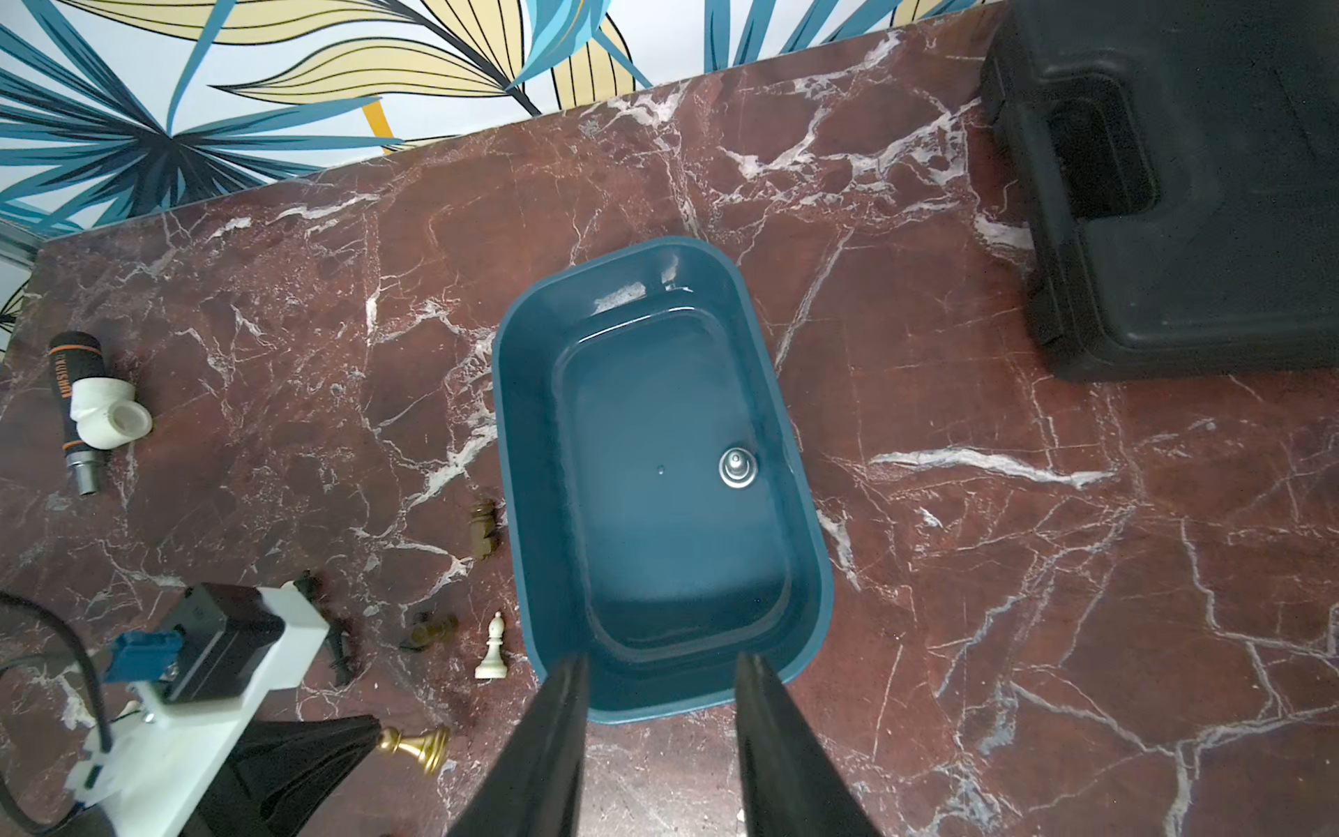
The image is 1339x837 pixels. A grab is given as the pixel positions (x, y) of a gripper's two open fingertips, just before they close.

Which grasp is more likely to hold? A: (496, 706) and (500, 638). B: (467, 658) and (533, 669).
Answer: B

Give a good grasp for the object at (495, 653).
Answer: [[461, 673], [534, 649]]

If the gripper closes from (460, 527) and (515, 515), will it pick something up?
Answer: Yes

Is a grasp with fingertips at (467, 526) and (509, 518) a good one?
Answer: Yes

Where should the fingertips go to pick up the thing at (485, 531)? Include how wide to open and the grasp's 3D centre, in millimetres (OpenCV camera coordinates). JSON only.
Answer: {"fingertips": [[465, 532], [510, 523]], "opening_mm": 36, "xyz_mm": [-123, 79, 342]}

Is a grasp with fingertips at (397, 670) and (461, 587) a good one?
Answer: No

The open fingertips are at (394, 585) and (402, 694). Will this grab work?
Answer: No

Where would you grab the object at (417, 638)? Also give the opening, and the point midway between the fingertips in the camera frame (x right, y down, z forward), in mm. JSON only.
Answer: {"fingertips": [[423, 575], [435, 684]], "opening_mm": 68, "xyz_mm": [-161, 142, 332]}

